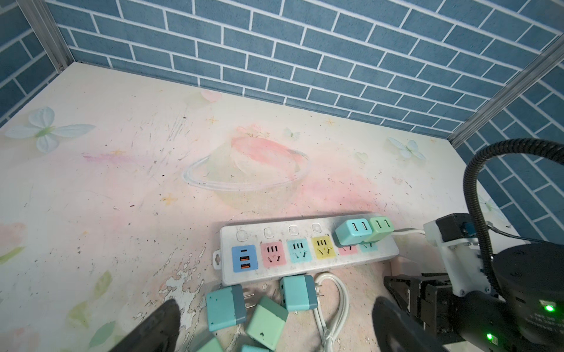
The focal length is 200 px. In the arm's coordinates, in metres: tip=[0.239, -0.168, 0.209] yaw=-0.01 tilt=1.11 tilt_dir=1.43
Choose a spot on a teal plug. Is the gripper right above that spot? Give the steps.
Teal plug: pixel (354, 232)
Going straight down, the gripper lands at: (230, 332)
Gap right in the picture ≈ 0.159 m
Gap up in the picture ≈ 0.113 m
Picture right, in the arm's axes = (cos(yaw), sin(yaw)) = (cos(-0.01), sin(-0.01)) = (1.000, -0.010)
Picture up, in the arm's axes = (-sin(yaw), cos(yaw)) = (0.010, 1.000)
Move = gap right × picture right + gap up × picture up = 0.159 × (1.000, -0.010) + 0.113 × (0.010, 1.000) = (0.160, 0.111) m
New position = tip + move = (0.239, -0.168) + (0.160, 0.111) = (0.399, -0.057) m
Distance to move = √(0.160² + 0.111²) = 0.195 m
Lined up (within 0.02 m)? 0.195 ≥ 0.02, so no
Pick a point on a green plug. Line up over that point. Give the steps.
Green plug: pixel (379, 226)
Going straight down, the gripper lands at: (230, 332)
Gap right in the picture ≈ 0.209 m
Gap up in the picture ≈ 0.126 m
Picture right, in the arm's axes = (cos(yaw), sin(yaw)) = (cos(-0.01), sin(-0.01)) = (1.000, -0.010)
Picture up, in the arm's axes = (-sin(yaw), cos(yaw)) = (0.010, 1.000)
Move = gap right × picture right + gap up × picture up = 0.209 × (1.000, -0.010) + 0.126 × (0.010, 1.000) = (0.210, 0.124) m
New position = tip + move = (0.239, -0.168) + (0.210, 0.124) = (0.449, -0.044) m
Distance to move = √(0.210² + 0.124²) = 0.244 m
Lined up before moving (within 0.02 m)? 0.244 ≥ 0.02, so no
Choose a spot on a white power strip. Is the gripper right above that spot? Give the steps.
White power strip: pixel (307, 270)
Going straight down, the gripper lands at: (230, 332)
Gap right in the picture ≈ 0.102 m
Gap up in the picture ≈ 0.071 m
Picture right, in the arm's axes = (cos(yaw), sin(yaw)) = (cos(-0.01), sin(-0.01)) = (1.000, -0.010)
Picture up, in the arm's axes = (-sin(yaw), cos(yaw)) = (0.010, 1.000)
Move = gap right × picture right + gap up × picture up = 0.102 × (1.000, -0.010) + 0.071 × (0.010, 1.000) = (0.103, 0.070) m
New position = tip + move = (0.239, -0.168) + (0.103, 0.070) = (0.342, -0.098) m
Distance to move = √(0.103² + 0.070²) = 0.125 m
Lined up (within 0.02 m)? 0.125 ≥ 0.02, so no
